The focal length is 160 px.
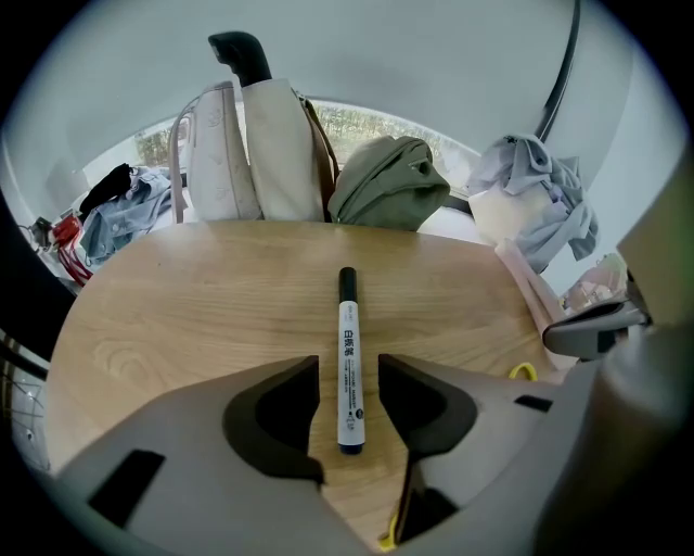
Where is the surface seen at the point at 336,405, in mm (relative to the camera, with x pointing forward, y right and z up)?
(95, -7, -88)

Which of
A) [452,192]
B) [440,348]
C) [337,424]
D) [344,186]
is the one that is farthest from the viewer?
[452,192]

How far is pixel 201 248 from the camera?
164mm

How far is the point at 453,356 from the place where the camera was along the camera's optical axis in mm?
127

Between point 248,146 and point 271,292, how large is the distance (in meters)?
0.182

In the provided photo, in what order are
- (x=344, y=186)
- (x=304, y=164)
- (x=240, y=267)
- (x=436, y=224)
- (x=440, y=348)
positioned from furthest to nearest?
(x=436, y=224)
(x=344, y=186)
(x=304, y=164)
(x=240, y=267)
(x=440, y=348)

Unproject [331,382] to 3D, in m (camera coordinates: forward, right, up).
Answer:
(0.105, -0.011, -0.076)

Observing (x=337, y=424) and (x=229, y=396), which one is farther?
(x=337, y=424)

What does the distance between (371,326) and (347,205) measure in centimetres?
16.8

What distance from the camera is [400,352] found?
12.5 cm

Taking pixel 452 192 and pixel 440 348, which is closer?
pixel 440 348

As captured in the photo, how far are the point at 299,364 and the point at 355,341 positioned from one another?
43mm

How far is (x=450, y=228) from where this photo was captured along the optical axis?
17.14 inches

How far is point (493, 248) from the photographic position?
28.7cm

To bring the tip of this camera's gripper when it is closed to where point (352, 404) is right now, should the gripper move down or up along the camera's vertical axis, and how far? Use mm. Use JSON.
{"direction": "down", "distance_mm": 25}

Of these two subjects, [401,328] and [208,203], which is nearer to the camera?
[401,328]

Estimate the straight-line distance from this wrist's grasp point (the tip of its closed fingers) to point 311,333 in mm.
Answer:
40

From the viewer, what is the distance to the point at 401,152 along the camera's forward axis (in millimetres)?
195

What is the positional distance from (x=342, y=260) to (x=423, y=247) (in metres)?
0.131

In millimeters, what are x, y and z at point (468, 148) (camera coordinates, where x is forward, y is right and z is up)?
(383, 405, 427)

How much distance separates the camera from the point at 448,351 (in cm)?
13.0

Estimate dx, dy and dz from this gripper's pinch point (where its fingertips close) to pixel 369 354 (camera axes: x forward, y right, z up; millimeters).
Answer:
(12, 10, -9)

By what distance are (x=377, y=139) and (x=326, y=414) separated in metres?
0.411

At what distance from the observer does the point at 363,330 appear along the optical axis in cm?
13.4

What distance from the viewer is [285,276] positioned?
0.158 m

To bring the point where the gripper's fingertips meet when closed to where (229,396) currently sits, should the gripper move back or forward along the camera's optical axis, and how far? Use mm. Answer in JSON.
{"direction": "back", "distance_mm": 65}

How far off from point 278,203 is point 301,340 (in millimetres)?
200
